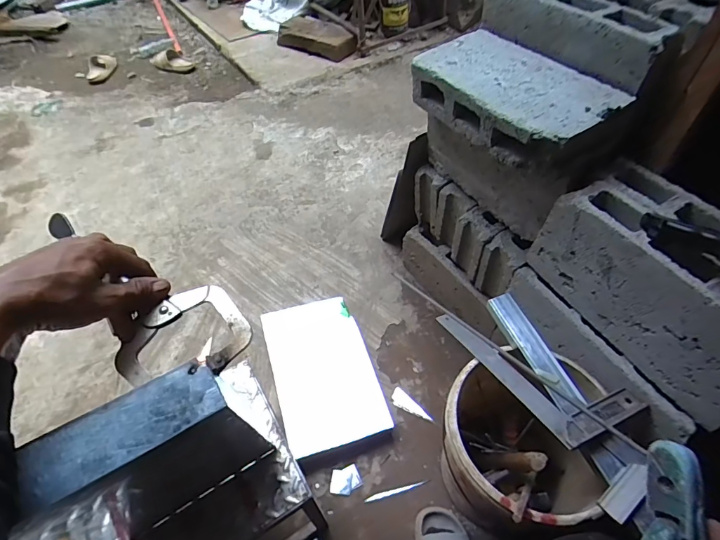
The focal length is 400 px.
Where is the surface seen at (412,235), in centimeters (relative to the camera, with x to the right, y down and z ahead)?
(16.2, -10.6, 123.9)

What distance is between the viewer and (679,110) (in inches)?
25.67

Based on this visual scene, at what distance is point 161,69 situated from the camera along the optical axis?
7.709ft

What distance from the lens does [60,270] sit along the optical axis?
0.310 m

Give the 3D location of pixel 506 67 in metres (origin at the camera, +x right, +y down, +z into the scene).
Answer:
(0.283, -0.391, 0.771)

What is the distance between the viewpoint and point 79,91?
224.6cm

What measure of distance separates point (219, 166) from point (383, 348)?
115.1 cm

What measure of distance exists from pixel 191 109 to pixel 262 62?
1.785ft

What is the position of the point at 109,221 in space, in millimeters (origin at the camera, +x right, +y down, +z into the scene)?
(-984, -189, 1567)

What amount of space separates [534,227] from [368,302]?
59.4 cm

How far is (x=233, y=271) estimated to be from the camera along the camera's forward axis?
4.581ft

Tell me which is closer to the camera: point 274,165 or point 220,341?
point 220,341

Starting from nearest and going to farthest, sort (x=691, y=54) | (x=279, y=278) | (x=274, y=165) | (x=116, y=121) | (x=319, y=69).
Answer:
1. (x=691, y=54)
2. (x=279, y=278)
3. (x=274, y=165)
4. (x=116, y=121)
5. (x=319, y=69)

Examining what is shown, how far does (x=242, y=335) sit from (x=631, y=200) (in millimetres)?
671

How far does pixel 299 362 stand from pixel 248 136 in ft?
4.141

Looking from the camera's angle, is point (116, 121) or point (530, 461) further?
point (116, 121)

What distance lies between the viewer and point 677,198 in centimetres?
67.8

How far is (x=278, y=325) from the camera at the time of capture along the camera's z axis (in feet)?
3.965

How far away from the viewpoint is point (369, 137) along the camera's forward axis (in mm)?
1887

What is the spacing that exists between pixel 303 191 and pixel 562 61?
42.45 inches

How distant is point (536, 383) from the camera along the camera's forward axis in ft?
2.395

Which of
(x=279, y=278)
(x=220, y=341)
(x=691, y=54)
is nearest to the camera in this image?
(x=691, y=54)

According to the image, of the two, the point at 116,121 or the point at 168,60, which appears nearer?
the point at 116,121
